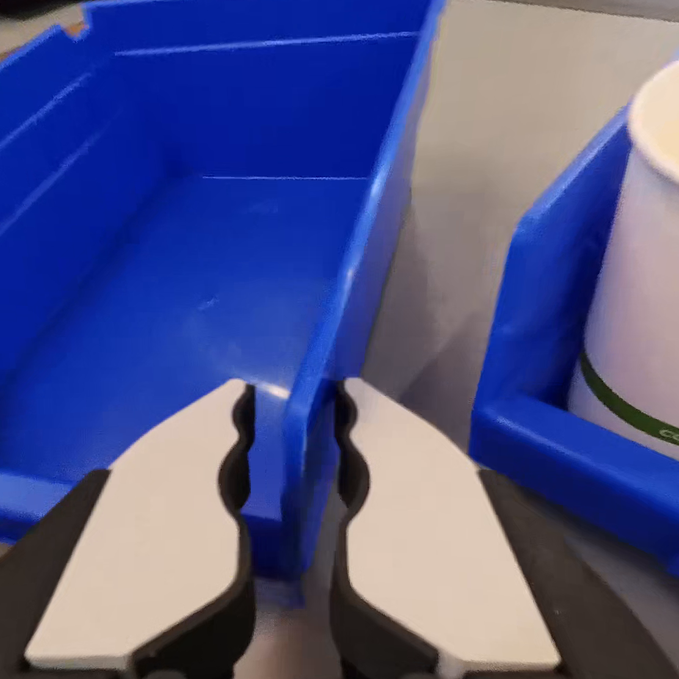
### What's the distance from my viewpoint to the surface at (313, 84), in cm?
~31.3 cm.

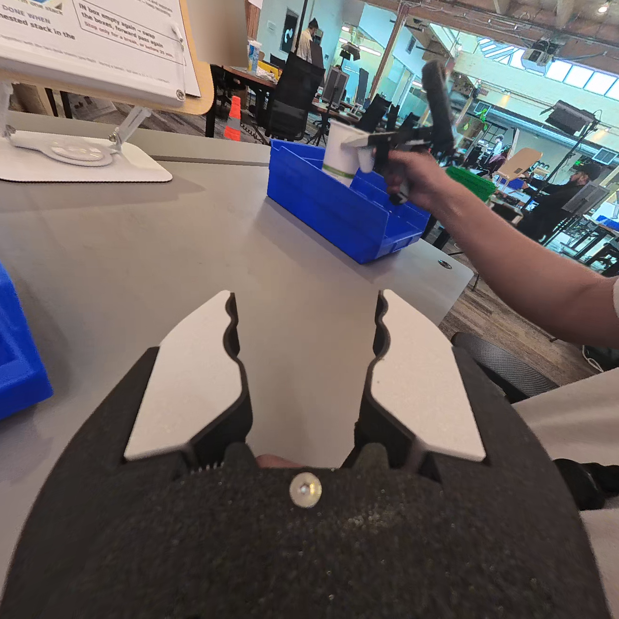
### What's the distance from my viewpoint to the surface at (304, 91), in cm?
~259.3 cm.

